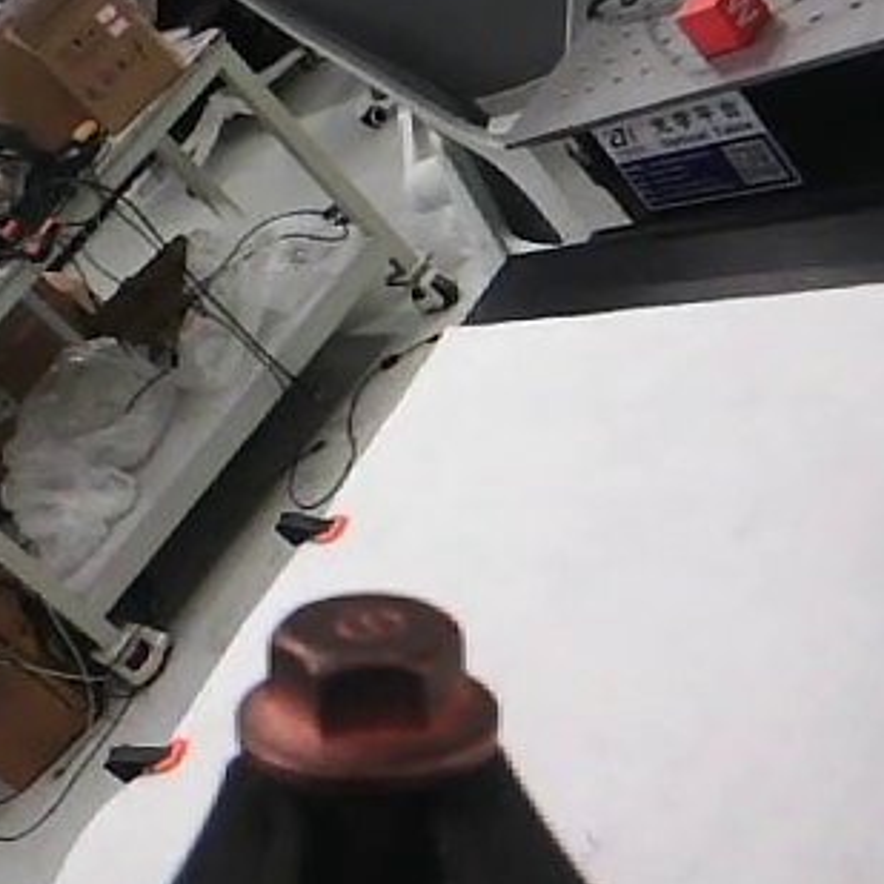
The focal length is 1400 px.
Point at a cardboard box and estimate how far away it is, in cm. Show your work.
Position in the image: (67, 55)
Endpoints: (10, 121), (129, 1)
Size in pixels = sqrt((129 - 10)^2 + (121 - 1)^2) = 169 px
Actual size ≈ 26.5 cm
Depth = focal length * actual size / size in pixels = 1400 * 26.5 / 169 = 219.5 cm
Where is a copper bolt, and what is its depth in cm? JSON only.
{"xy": [364, 699], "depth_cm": 9.9}
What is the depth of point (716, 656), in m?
0.55
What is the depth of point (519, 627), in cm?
64.0
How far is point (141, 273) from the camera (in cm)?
257.0
